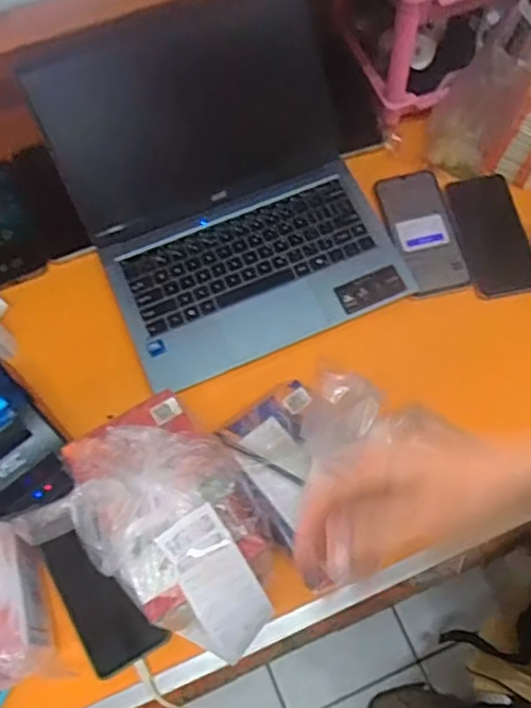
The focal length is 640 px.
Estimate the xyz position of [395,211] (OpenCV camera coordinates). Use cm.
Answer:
(16.0, -17.4, 78.9)

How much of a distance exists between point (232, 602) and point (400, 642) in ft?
3.192

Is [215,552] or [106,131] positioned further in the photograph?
[106,131]

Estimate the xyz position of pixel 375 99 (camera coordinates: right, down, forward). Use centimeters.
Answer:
(13.7, -31.4, 80.8)

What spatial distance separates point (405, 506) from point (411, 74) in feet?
1.994

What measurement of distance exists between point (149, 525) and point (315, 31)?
1.890 ft

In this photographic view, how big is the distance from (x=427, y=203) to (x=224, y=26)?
12.04 inches

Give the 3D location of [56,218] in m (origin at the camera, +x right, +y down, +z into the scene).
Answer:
(-0.245, -0.159, 0.785)

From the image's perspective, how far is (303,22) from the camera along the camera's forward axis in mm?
744

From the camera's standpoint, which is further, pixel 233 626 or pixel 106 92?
pixel 106 92

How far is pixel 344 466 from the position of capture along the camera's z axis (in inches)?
22.85

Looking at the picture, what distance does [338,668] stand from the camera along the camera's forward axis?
1326 millimetres

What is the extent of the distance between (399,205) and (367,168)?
6.4 cm

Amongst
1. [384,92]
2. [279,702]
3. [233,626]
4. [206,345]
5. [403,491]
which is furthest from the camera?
[279,702]

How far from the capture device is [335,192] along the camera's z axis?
0.786 m

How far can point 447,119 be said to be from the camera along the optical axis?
2.671ft

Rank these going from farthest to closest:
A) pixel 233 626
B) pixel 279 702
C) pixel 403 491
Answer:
pixel 279 702
pixel 233 626
pixel 403 491

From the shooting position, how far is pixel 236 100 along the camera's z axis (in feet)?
2.606

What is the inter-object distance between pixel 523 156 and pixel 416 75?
170mm

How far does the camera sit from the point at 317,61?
2.529 ft

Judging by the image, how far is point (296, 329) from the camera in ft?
2.386

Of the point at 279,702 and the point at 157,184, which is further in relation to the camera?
the point at 279,702

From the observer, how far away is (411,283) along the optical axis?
28.78 inches
